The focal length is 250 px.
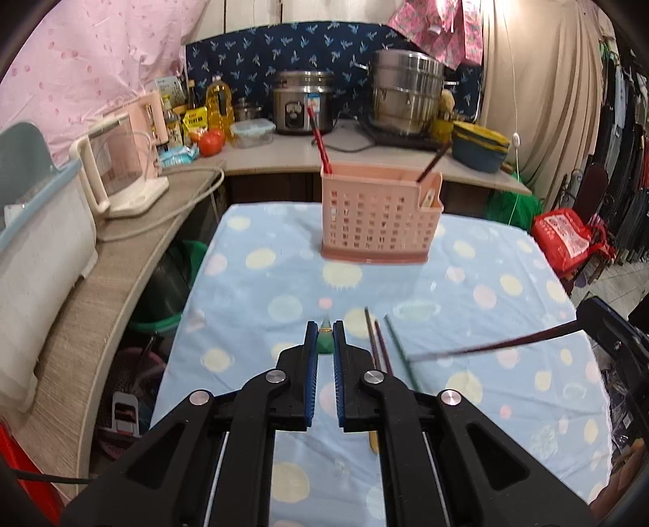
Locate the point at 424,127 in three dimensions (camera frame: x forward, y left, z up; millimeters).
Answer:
(782, -372, 508)

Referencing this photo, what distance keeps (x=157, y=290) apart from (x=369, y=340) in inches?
20.25

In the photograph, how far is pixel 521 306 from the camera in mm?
331

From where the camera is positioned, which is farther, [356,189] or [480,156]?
[480,156]

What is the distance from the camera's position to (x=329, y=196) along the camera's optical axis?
13.67 inches

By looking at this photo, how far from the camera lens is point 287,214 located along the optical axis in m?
0.523

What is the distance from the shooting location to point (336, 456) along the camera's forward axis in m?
0.199

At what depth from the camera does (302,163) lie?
0.662 m

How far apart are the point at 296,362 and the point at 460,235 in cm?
49.9

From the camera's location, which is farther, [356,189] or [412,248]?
[412,248]

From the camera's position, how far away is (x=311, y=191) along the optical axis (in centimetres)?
82.7

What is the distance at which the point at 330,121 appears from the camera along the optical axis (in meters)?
0.891

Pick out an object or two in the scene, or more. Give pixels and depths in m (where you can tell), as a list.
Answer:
- tomato (211, 142): 0.705 m
- red chopstick (320, 142): 0.344 m
- green chopstick (325, 345)
- steel pot (407, 91): 0.661 m
- maroon chopstick (494, 345): 0.286 m
- counter (357, 152): 0.745 m

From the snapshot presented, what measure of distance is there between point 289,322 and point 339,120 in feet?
3.720

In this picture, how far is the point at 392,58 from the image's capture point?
0.608 m

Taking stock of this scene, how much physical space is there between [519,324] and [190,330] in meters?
0.507

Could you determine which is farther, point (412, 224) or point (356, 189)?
point (412, 224)

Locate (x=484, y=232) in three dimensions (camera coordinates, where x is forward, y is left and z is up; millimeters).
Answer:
(495, -370, 72)
